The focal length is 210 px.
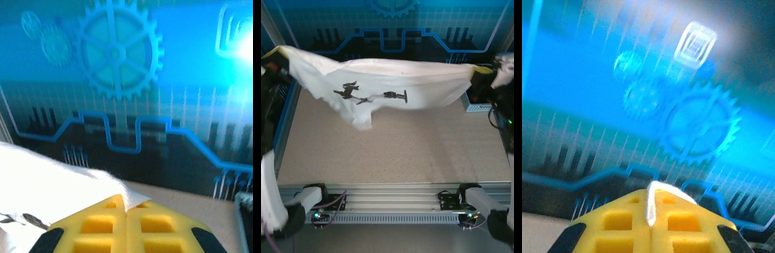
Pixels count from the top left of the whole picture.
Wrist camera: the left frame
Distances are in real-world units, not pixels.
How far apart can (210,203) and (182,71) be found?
454 mm

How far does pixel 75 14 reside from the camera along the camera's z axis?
588 mm

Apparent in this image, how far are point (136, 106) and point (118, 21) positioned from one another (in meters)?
0.246

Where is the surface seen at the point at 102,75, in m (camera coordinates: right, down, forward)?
(-0.077, -0.162, 0.650)

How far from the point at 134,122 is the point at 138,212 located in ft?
2.031

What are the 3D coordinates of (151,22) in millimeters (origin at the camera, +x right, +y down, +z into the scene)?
(64, -265, 529)

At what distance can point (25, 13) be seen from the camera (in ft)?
2.096

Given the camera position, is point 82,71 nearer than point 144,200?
No

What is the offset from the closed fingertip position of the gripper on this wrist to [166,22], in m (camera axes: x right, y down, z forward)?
(0.099, -0.295, 0.423)

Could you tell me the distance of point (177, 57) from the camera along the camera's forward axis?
1.790 feet

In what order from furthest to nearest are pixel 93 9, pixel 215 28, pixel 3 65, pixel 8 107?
1. pixel 8 107
2. pixel 3 65
3. pixel 93 9
4. pixel 215 28

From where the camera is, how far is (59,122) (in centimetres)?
81.2

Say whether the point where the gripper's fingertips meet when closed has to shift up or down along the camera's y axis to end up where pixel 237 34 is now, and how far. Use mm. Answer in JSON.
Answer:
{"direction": "up", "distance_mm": 247}

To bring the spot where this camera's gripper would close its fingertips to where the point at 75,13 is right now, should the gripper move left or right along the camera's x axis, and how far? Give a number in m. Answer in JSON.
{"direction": "left", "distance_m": 0.147}

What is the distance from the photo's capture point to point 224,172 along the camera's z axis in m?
0.655

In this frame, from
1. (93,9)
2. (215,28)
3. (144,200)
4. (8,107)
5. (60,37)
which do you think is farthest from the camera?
(8,107)

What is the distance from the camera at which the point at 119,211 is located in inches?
2.91

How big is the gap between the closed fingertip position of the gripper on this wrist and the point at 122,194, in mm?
7

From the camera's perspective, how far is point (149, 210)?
74mm

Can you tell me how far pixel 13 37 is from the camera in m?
0.696

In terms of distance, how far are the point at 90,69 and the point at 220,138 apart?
1.480ft

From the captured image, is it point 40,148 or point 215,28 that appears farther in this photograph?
point 40,148

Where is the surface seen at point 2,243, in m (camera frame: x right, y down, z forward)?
(-0.387, 0.364, 0.628)

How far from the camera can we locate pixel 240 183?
0.651 meters

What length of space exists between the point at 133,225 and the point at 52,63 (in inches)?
28.32

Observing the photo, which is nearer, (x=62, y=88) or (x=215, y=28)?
(x=215, y=28)
